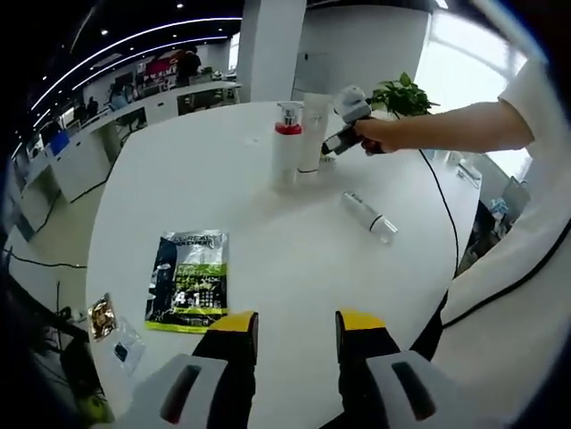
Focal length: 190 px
The red collar @ (x=288, y=130) and the tall white tube @ (x=312, y=133): distance? (Unit: metres) A rough figure will do.
about 0.06 m

The tall white tube @ (x=312, y=133) — depth? (Unit: metres) A rough figure will do.
about 0.31 m

What is the depth value of the red collar @ (x=288, y=130)? (Unit: metres) A rough figure will do.
about 0.27 m

I'd like the distance from the camera to the spot at pixel (x=385, y=98). (Unit: metres) A rough figure will do.
about 0.78 m

Which is the far one, the spot at pixel (x=284, y=153) or the spot at pixel (x=252, y=266)?
the spot at pixel (x=284, y=153)

